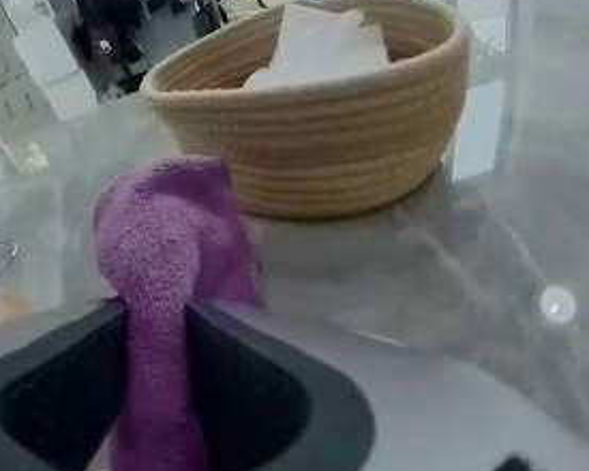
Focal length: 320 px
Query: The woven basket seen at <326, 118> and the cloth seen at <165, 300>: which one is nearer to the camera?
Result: The cloth
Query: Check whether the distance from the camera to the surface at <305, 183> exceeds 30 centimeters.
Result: No
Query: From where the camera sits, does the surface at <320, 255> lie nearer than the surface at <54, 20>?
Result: Yes
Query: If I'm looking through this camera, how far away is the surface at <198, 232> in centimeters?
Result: Roughly 10.6 centimeters
